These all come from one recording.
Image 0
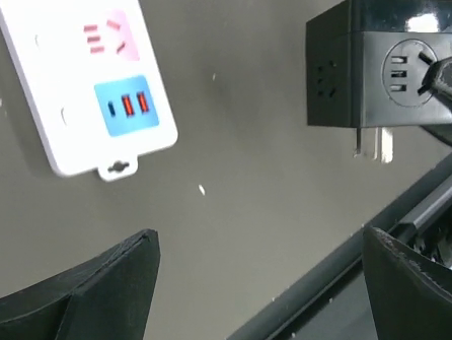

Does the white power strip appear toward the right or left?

Left.

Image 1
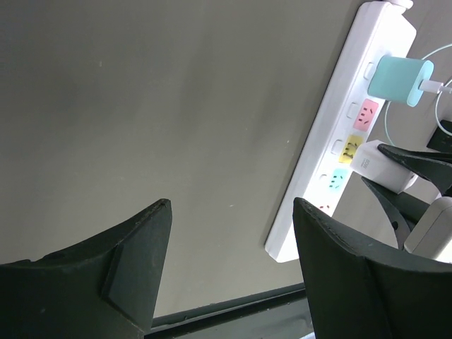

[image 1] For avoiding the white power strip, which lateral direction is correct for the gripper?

Left.

